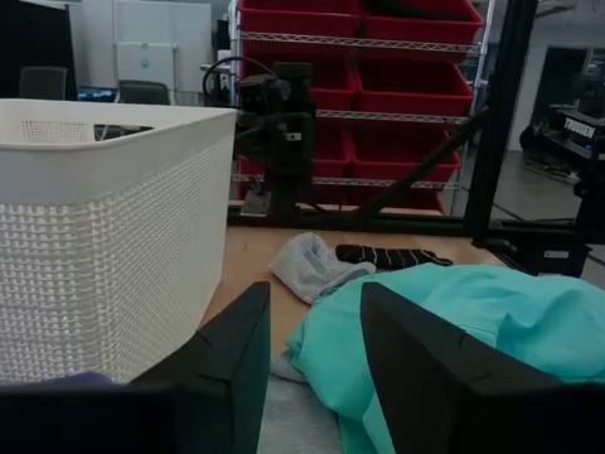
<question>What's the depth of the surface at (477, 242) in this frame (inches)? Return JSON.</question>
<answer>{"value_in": 29}</answer>
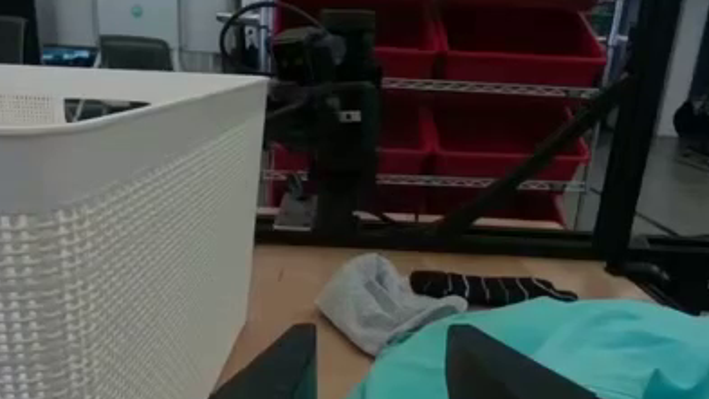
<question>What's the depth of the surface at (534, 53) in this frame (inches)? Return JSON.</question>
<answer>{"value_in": 85}</answer>
